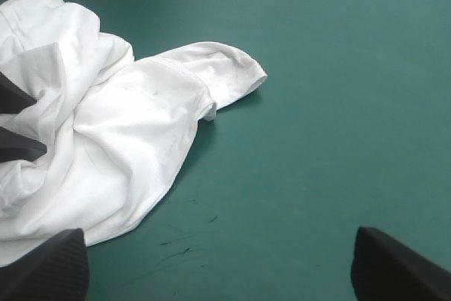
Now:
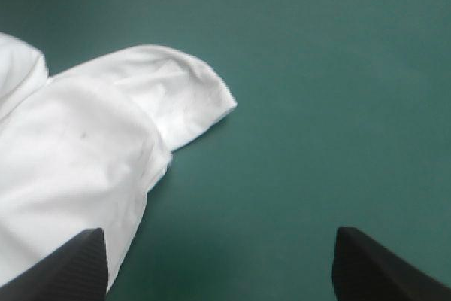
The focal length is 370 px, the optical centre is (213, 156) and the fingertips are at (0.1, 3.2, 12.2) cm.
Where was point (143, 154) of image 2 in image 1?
[196, 99]
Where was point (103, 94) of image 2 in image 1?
[171, 66]
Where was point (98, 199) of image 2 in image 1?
[163, 130]
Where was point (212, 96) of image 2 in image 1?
[249, 73]
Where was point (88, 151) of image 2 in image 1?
[158, 102]
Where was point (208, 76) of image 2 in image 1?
[246, 59]
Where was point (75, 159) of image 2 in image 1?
[148, 107]
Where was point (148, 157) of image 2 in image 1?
[199, 100]
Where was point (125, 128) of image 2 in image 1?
[184, 86]
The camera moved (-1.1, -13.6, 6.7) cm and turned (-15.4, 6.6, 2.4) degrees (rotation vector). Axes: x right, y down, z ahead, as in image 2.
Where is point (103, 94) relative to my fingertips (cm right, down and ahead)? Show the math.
In image 1: (171, 66)
Lens distortion: small
Corrected for the turn = (171, 66) rotated by (15.4, -6.6, -2.4) degrees = (113, -50)
Shift in y = -50 - 94 = -144 px
Pixels from centre = -50 - 156 = -206 px
Depth = (focal length * move down - pixels from centre * move ahead) / shift = (370 * (-13.6) - (-206) * 6.7) / (-144) = (-5032 - (-1380.2)) / (-144) = -3651.8 / (-144) = 25.4 cm
Right of the camera = (x - centre x) * depth / focal length = (103 - 213) * 25.4 / 370 = -7.6 cm
Down from the camera = (y - centre y) * depth / focal length = (94 - 156) * 25.4 / 370 = -4.3 cm
Offset = (right, down, depth) - fingertips = (-7.6, -4.3, 25.4) - (0.1, 3.2, 12.2) = (-7.7, -7.5, 13.2) cm
Between the fingers? no
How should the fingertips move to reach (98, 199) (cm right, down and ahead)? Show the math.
In image 1: (163, 130)
Lens distortion: small
Corrected for the turn = (163, 130) rotated by (15.4, -6.6, -2.4) degrees = (111, 27)
Shift in y = 27 - 199 = -172 px
Pixels from centre = 27 - 156 = -129 px
Depth = (focal length * move down - pixels from centre * move ahead) / shift = (370 * (-13.6) - (-129) * 6.7) / (-172) = (-5032 - (-864.3)) / (-172) = -4167.7 / (-172) = 24.2 cm
Right of the camera = (x - centre x) * depth / focal length = (98 - 213) * 24.2 / 370 = -7.5 cm
Down from the camera = (y - centre y) * depth / focal length = (199 - 156) * 24.2 / 370 = 2.8 cm
Offset = (right, down, depth) - fingertips = (-7.5, 2.8, 24.2) - (0.1, 3.2, 12.2) = (-7.6, -0.4, 12.0) cm
Between the fingers? no
